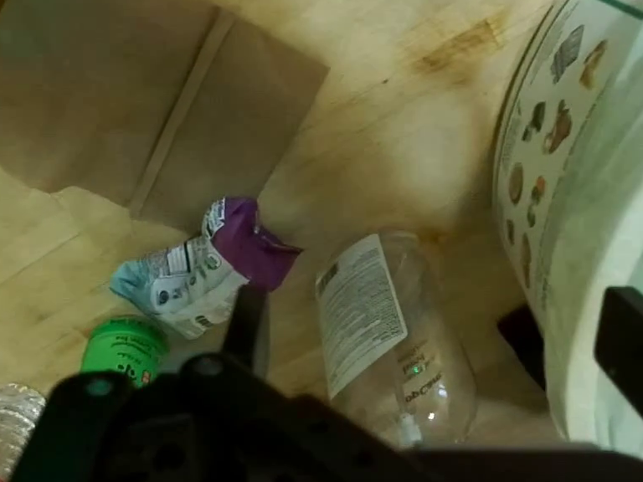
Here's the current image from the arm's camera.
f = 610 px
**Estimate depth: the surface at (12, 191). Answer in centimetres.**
45.0

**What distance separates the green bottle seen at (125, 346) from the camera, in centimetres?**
48.3

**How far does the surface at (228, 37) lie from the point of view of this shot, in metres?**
0.403

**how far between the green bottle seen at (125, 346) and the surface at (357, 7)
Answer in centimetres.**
30.7

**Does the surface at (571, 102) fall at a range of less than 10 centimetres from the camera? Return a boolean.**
False

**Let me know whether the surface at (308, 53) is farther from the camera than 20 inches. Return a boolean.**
False

